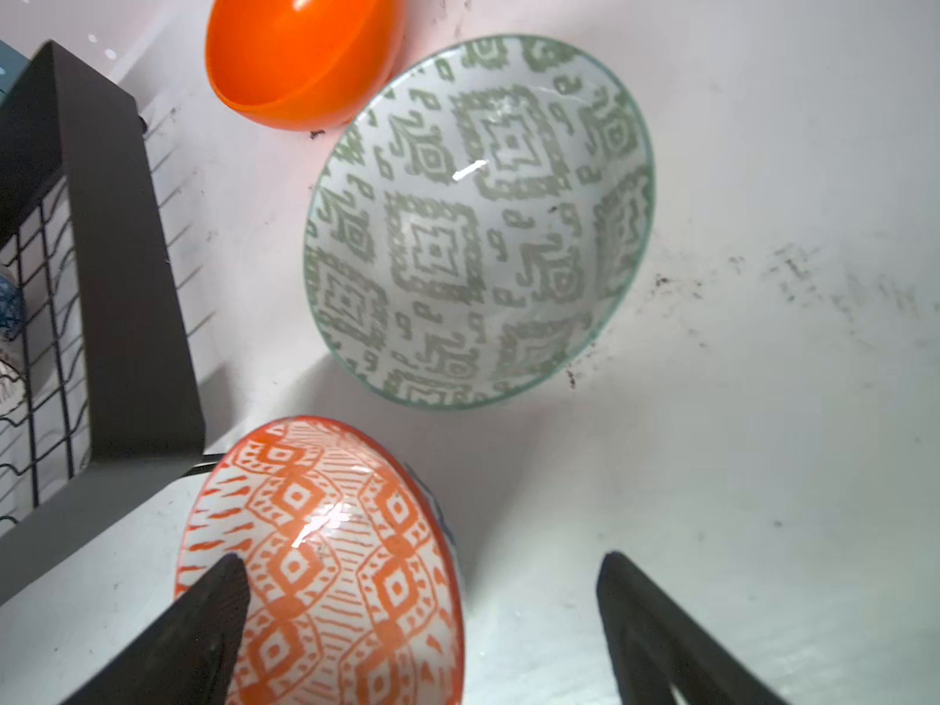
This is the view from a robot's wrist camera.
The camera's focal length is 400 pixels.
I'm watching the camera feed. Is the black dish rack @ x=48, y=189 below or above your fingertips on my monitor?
above

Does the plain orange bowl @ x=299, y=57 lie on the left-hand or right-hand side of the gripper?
left

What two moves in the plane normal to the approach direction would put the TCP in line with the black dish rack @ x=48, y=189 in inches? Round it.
13 inches to the left; 2 inches up

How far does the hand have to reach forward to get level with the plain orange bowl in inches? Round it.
about 8 inches

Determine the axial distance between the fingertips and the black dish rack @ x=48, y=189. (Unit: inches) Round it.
about 11 inches

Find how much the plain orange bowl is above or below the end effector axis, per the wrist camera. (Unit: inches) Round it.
5 inches up

